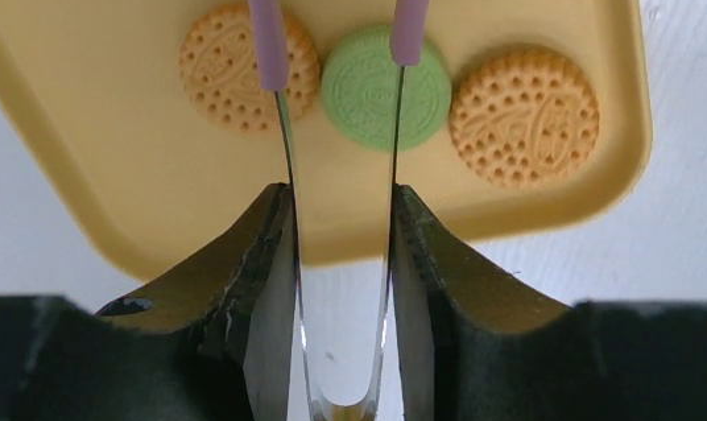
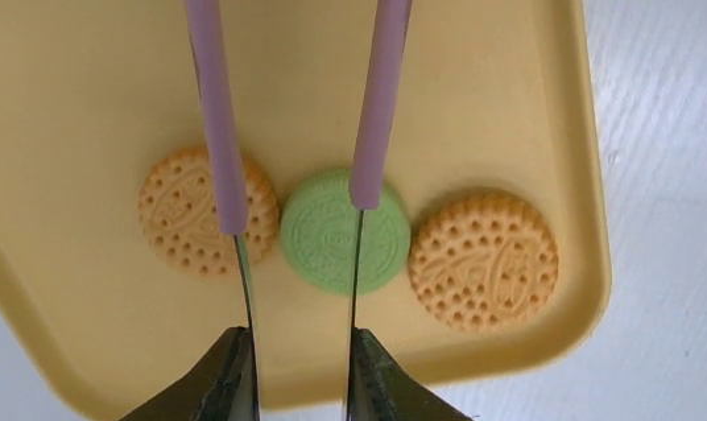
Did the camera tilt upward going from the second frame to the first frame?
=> No
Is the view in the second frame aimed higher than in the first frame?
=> Yes
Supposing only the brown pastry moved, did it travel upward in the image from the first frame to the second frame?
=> No
